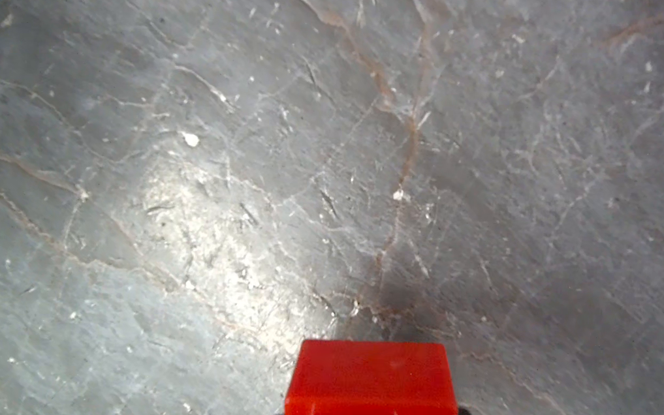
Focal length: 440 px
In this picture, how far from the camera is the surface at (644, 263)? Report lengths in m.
about 0.111m
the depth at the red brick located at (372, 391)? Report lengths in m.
about 0.083m
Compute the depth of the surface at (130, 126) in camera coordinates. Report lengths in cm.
about 12.3cm
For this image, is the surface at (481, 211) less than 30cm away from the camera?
yes
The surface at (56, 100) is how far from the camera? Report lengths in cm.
about 12.4cm
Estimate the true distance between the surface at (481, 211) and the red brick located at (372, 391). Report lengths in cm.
about 5.5cm
